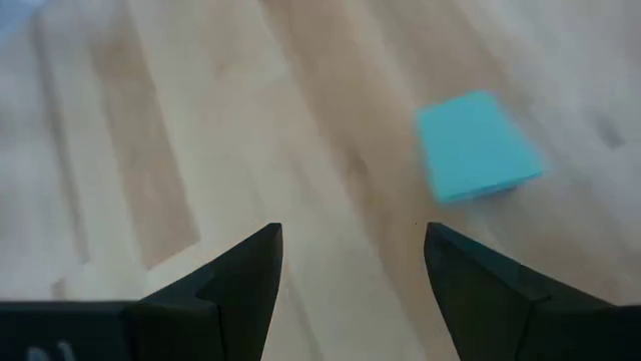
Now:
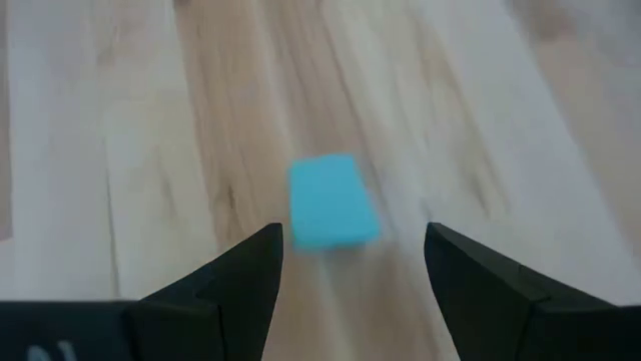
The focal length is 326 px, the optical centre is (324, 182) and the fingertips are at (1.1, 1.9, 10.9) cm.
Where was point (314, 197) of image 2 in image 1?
[453, 142]
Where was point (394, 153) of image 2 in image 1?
[539, 73]
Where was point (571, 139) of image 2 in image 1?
out of view
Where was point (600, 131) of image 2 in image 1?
out of view
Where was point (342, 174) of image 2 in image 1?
[479, 112]
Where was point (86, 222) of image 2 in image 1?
[245, 216]
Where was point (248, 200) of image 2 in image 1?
[379, 164]
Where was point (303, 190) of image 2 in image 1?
[437, 138]
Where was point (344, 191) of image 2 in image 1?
[486, 128]
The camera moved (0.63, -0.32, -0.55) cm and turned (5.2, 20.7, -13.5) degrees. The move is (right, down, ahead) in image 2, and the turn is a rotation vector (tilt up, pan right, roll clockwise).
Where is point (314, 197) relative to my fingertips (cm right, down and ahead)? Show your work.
Match in image 1: (453, 142)
Lens distortion: small
Corrected for the turn = (453, 142) rotated by (-5.2, -20.7, 13.5) degrees = (332, 189)
Shift in x = 332 - 314 = 18 px
Pixels from centre = 332 - 324 = 8 px
Depth = (focal length * move right - pixels from centre * move ahead) / shift = (326 * 0.63 - 8 * (-0.55)) / 18 = (205.38 - (-4.4)) / 18 = 209.78 / 18 = 11.7 cm
Right of the camera = (x - centre x) * depth / focal length = (314 - 324) * 11.7 / 326 = -0.4 cm
Down from the camera = (y - centre y) * depth / focal length = (197 - 182) * 11.7 / 326 = 0.5 cm
From the fingertips = (right, down, depth) - fingertips = (-0.4, 0.5, 11.7) - (1.1, 1.9, 10.9) = (-1.5, -1.4, 0.8) cm
Would the fingertips close on that exact spot? maybe
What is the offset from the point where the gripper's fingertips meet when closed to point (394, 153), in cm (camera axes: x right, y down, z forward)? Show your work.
Match in image 1: (539, 73)
Lens distortion: small, but there's too little parallax to triangulate reliably
Estimated depth ~ 15.5 cm
Right of the camera = (x - centre x) * depth / focal length = (394 - 324) * 15.5 / 326 = 3.3 cm
Down from the camera = (y - centre y) * depth / focal length = (153 - 182) * 15.5 / 326 = -1.4 cm
From the fingertips = (right, down, depth) - fingertips = (3.3, -1.4, 15.5) - (1.1, 1.9, 10.9) = (2.2, -3.3, 4.6) cm
Would the fingertips close on that exact spot? no
